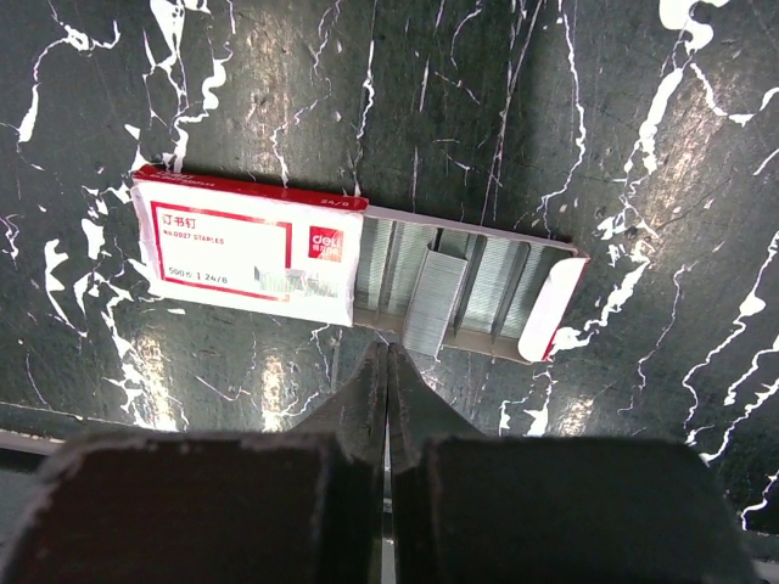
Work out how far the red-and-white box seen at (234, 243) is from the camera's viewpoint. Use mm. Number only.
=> 141
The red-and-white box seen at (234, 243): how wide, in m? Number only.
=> 0.040
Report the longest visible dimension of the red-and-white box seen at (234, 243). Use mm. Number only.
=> 65
